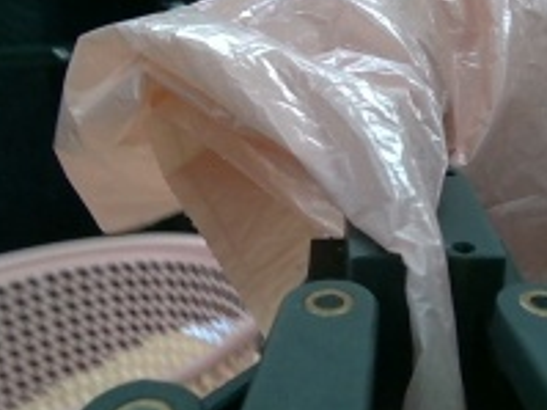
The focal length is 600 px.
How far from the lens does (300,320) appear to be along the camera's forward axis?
0.07 metres

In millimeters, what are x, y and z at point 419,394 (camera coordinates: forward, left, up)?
(80, -20, -25)

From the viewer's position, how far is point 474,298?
0.253 ft

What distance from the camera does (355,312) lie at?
0.228 feet

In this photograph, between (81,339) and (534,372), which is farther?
(81,339)

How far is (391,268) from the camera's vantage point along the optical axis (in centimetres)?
7.9

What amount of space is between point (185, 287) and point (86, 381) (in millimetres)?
105

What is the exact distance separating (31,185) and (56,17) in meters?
0.39

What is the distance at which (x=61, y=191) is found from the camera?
4.863ft

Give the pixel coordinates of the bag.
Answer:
(358,119)

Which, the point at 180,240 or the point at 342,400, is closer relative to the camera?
the point at 342,400

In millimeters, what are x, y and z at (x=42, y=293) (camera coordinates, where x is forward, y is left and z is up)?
(487, 174, -67)

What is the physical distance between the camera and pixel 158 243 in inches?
19.20

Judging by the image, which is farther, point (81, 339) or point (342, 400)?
point (81, 339)

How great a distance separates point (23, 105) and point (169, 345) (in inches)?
42.77

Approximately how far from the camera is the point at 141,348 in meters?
0.50

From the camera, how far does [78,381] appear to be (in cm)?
49.1

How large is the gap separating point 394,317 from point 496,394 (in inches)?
0.63
